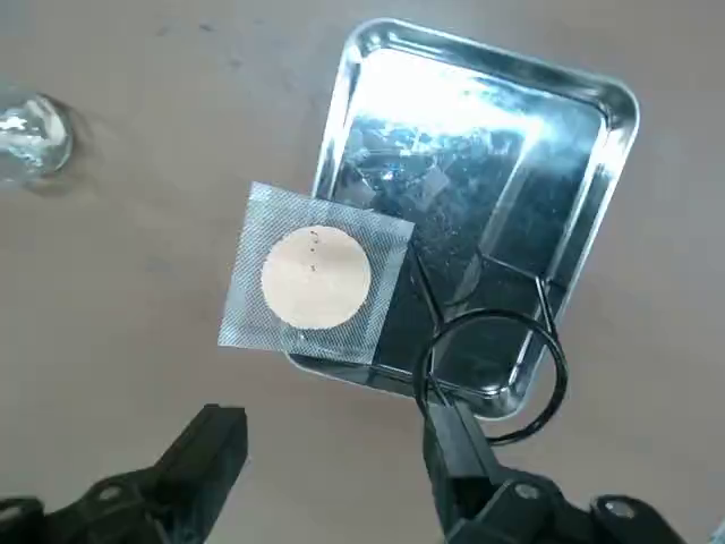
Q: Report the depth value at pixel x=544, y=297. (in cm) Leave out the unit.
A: 34.1
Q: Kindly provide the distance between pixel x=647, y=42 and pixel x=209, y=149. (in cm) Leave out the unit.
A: 32.1
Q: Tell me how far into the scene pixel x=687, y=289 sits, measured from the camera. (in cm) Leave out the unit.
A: 33.5
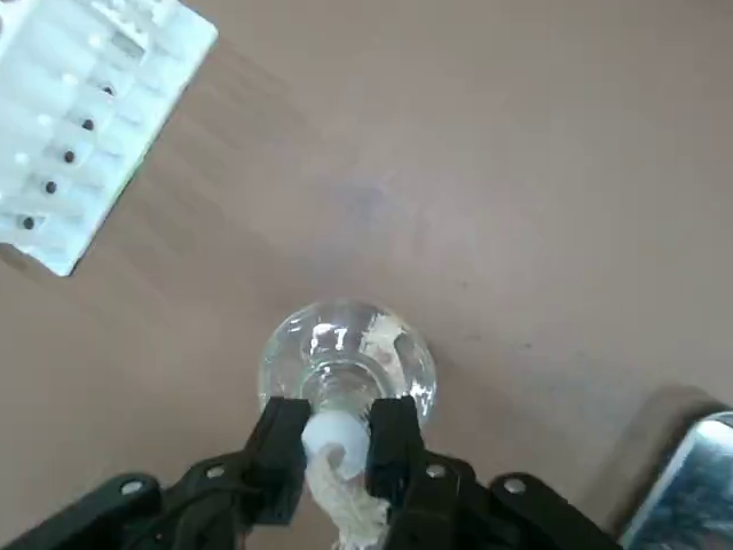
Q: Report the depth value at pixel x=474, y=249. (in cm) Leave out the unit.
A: 31.1
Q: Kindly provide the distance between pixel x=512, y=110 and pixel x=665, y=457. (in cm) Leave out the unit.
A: 26.3
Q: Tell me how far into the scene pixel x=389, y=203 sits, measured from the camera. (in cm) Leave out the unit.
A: 31.5
